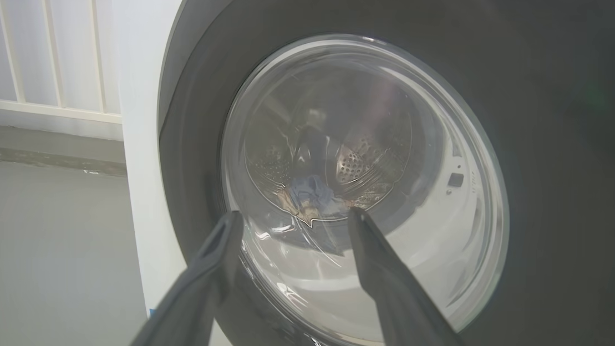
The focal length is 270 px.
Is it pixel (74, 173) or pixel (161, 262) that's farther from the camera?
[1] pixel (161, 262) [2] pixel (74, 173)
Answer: 2
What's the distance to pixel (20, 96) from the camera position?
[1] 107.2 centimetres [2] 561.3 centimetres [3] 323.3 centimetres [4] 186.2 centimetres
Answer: 1
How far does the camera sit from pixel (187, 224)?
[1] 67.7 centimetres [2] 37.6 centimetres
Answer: 2
